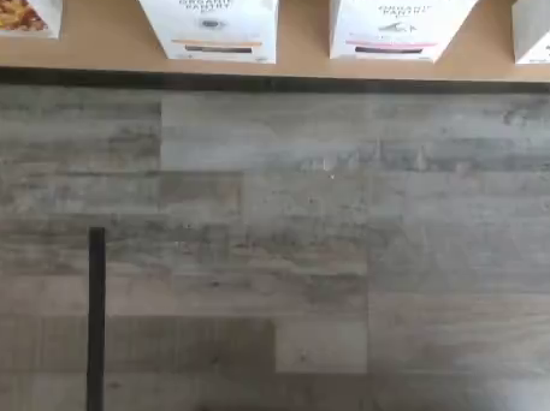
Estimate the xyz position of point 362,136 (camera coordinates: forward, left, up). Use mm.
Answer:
(866, -105, 83)

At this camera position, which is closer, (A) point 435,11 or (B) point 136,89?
(A) point 435,11

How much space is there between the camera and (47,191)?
86.3 centimetres

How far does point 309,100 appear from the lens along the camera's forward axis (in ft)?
2.87

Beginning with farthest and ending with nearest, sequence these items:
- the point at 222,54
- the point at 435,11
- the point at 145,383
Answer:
the point at 145,383
the point at 222,54
the point at 435,11

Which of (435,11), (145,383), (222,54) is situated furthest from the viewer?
(145,383)

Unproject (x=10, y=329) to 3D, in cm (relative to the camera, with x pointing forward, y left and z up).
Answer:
(84.4, 30.4, -14.3)

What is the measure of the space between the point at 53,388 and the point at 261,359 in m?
0.24

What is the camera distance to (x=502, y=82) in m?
0.81

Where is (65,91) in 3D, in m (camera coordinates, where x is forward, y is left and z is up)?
(0.880, 0.251, 0.136)

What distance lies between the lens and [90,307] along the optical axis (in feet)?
2.77

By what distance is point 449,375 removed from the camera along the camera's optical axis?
824 millimetres

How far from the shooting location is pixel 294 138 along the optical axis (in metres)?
0.87

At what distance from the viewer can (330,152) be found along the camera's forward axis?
34.00 inches

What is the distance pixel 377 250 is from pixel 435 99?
0.20 m

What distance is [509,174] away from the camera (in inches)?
33.68

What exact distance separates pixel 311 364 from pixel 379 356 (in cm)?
7.9

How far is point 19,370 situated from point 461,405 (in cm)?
50.5

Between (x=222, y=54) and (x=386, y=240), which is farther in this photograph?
(x=386, y=240)

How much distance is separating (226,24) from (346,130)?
9.06 inches

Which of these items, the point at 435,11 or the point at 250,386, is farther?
the point at 250,386

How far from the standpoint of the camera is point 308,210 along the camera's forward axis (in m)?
0.85

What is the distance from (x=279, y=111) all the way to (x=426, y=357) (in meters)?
0.34
